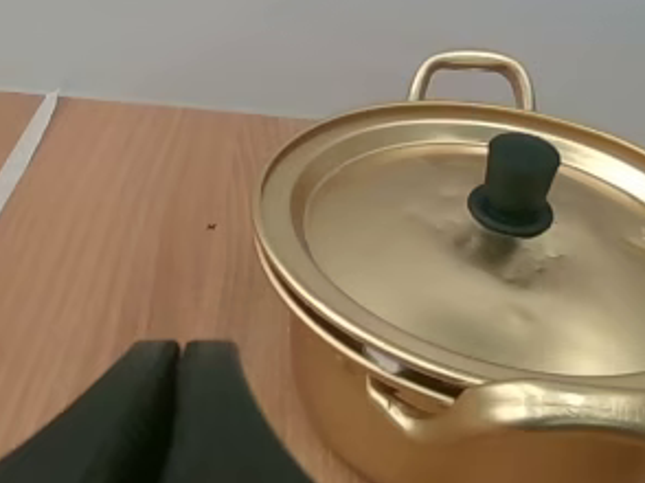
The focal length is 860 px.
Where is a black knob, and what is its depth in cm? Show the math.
Pixel: (507, 205)
Edges: (506, 233), (522, 136)
Apparent span = √((522 − 506)² + (233 − 136)²) = 98 px
Physical span ≈ 3.2 cm
Depth = focal length × physical span / apparent span = 860 × 3.2 / 98 = 28.1 cm
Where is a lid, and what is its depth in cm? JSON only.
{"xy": [483, 242], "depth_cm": 27.0}
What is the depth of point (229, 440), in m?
0.09
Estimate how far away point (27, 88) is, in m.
0.50
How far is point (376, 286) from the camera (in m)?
0.25
